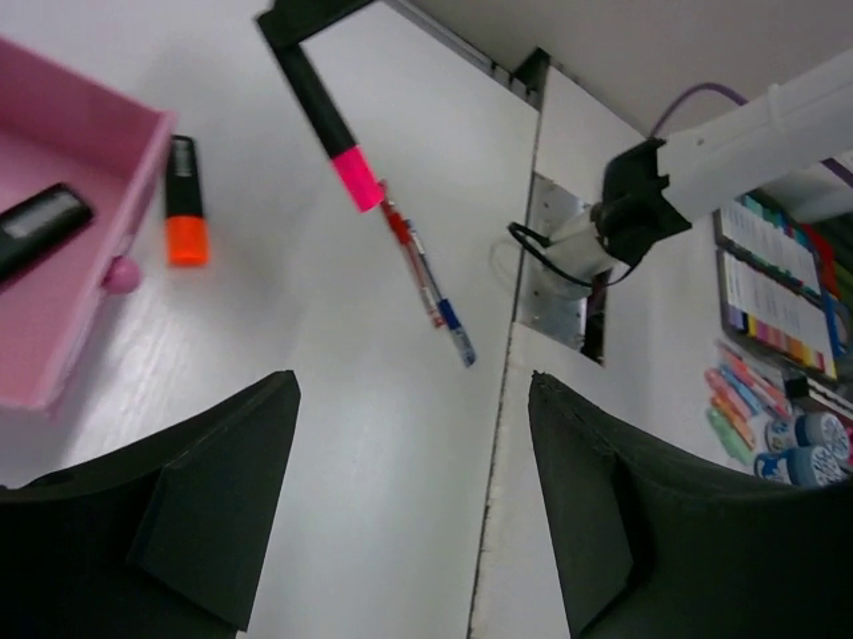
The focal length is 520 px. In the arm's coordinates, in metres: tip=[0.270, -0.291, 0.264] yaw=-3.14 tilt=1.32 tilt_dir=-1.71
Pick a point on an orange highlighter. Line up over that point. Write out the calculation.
Orange highlighter: at (184, 209)
Where the gripper would land: (247, 482)
Gap right in the picture ≈ -0.074 m
Gap up in the picture ≈ 0.185 m
Picture right, in the arm's axes = (cos(yaw), sin(yaw)) = (cos(-3.14), sin(-3.14)) = (-1.000, -0.002)
Picture up, in the arm's axes = (-sin(yaw), cos(yaw)) = (0.002, -1.000)
Move = gap right × picture right + gap up × picture up = -0.074 × (-1.000, -0.002) + 0.185 × (0.002, -1.000) = (0.074, -0.185) m
Target = tip + move = (0.270, -0.291) + (0.074, -0.185) = (0.344, -0.476) m
Length of the move = √(0.074² + (-0.185)²) = 0.199 m
Lined up before moving (within 0.02 m)? 0.199 ≥ 0.02, so no
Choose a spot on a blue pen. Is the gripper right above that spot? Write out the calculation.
Blue pen: at (460, 338)
Where the gripper would land: (247, 482)
Gap right in the picture ≈ 0.174 m
Gap up in the picture ≈ 0.138 m
Picture right, in the arm's axes = (cos(yaw), sin(yaw)) = (cos(-3.14), sin(-3.14)) = (-1.000, -0.002)
Picture up, in the arm's axes = (-sin(yaw), cos(yaw)) = (0.002, -1.000)
Move = gap right × picture right + gap up × picture up = 0.174 × (-1.000, -0.002) + 0.138 × (0.002, -1.000) = (-0.174, -0.138) m
Target = tip + move = (0.270, -0.291) + (-0.174, -0.138) = (0.096, -0.429) m
Length of the move = √((-0.174)² + (-0.138)²) = 0.222 m
Lined up (within 0.02 m)? 0.222 ≥ 0.02, so no
